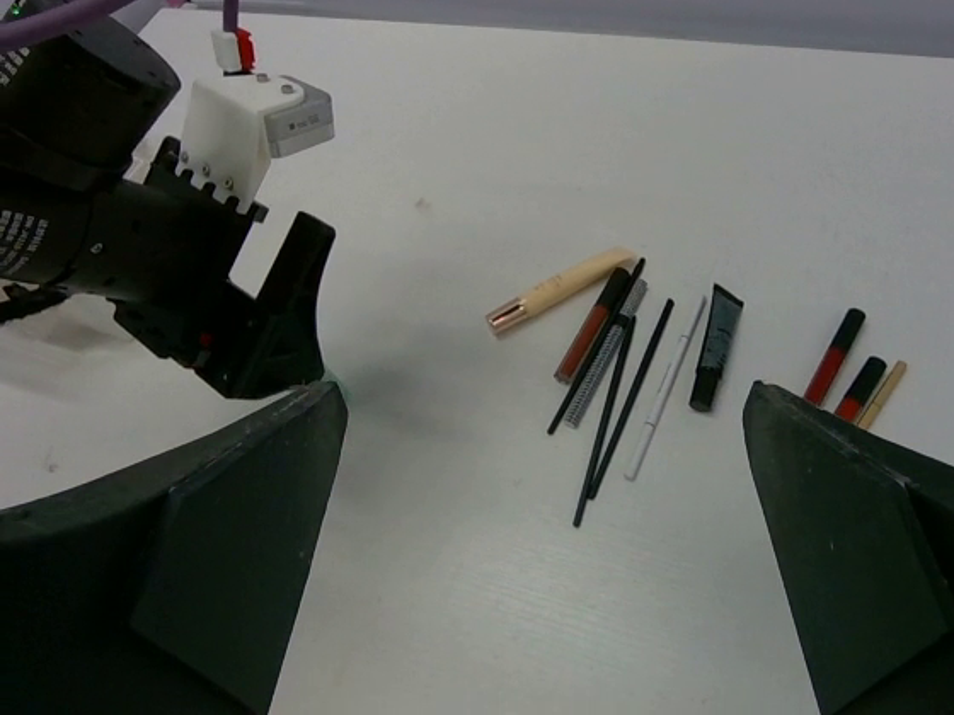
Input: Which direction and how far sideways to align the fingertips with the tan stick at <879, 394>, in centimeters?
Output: right 22.4 centimeters
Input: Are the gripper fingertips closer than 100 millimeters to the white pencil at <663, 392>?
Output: no
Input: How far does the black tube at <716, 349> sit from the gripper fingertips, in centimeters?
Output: approx. 33.7 centimeters
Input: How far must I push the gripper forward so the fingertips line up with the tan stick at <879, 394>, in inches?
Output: approx. 6.5 inches
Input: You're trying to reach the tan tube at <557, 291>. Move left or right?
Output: right
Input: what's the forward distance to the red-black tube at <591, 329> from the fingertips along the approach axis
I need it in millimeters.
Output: approx. 229 millimeters
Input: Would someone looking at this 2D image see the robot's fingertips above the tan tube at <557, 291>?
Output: no
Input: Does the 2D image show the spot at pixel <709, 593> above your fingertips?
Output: no
